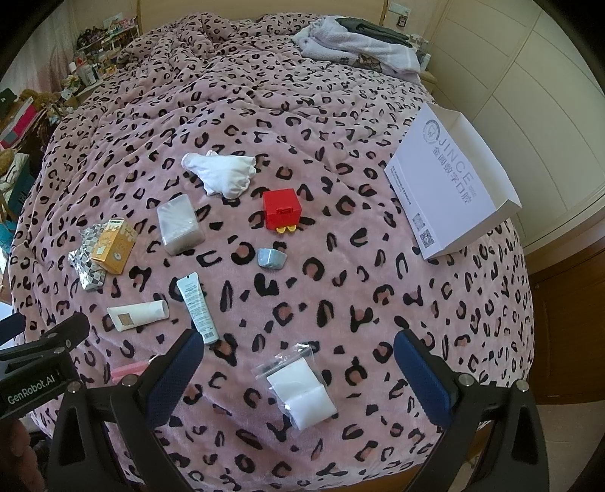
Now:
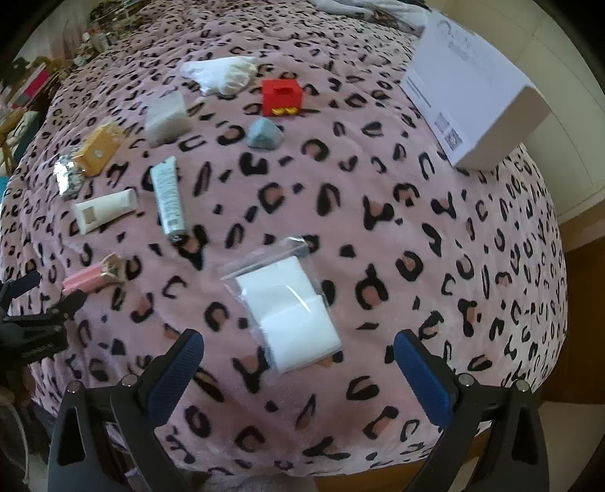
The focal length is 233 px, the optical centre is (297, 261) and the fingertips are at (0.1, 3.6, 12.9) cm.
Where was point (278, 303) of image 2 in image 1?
[295, 391]
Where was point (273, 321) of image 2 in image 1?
[294, 402]
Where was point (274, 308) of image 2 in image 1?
[293, 394]
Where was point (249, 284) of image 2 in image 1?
[276, 381]
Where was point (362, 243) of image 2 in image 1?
[349, 343]
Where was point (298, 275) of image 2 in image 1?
[306, 372]
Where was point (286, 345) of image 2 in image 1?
[303, 416]
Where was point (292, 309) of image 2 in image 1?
[305, 395]
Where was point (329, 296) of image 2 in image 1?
[327, 380]
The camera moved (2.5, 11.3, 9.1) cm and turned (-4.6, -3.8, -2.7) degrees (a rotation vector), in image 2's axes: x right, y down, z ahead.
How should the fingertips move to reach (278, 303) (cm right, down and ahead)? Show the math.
Match in image 1: (295, 391)
Lens distortion: too large to triangulate
Depth by eye ≈ 19.0 cm
Right of the camera = (x - centre x) · depth / focal length = (278 - 297) · 19.0 / 233 = -1.5 cm
Down from the camera = (y - centre y) · depth / focal length = (303 - 261) · 19.0 / 233 = 3.4 cm
Offset = (right, down, depth) - fingertips = (-1.5, 3.4, 19.0) - (0.1, 3.6, 12.9) = (-1.6, -0.2, 6.1) cm
Between the fingers? no
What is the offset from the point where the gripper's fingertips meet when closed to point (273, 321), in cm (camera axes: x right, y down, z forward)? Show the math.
Match in image 1: (294, 402)
Lens distortion: too large to triangulate
Depth by eye ≈ 18.5 cm
Right of the camera ≈ -2.0 cm
Down from the camera ≈ 4.9 cm
Offset = (right, down, depth) - fingertips = (-2.0, 4.9, 18.5) - (0.1, 3.6, 12.9) = (-2.1, 1.3, 5.6) cm
Between the fingers? no
